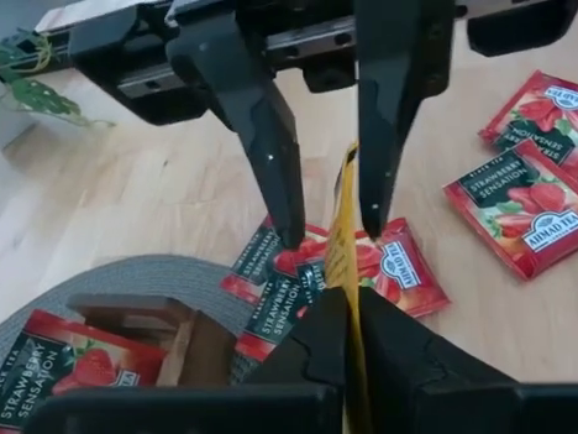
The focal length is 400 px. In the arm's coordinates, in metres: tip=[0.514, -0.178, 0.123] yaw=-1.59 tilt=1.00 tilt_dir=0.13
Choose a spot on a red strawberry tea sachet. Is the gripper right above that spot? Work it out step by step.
Red strawberry tea sachet: pixel (558, 113)
Spot straight below the gripper: (343, 296)
Error right in the picture ≈ 0.137 m
Error up in the picture ≈ 0.166 m
Picture right, in the arm's axes = (cos(yaw), sin(yaw)) = (cos(-1.59), sin(-1.59)) = (-0.019, -1.000)
Picture up, in the arm's axes = (-sin(yaw), cos(yaw)) = (1.000, -0.019)
Move = error right * picture right + error up * picture up = 0.137 * (-0.019, -1.000) + 0.166 * (1.000, -0.019) = (0.163, -0.140) m
Target = tip + move = (0.514, -0.178) + (0.163, -0.140) = (0.677, -0.318) m
Length of the move = sqrt(0.163^2 + (-0.140)^2) = 0.215 m
Lined up (within 0.02 m)? 0.215 >= 0.02, so no
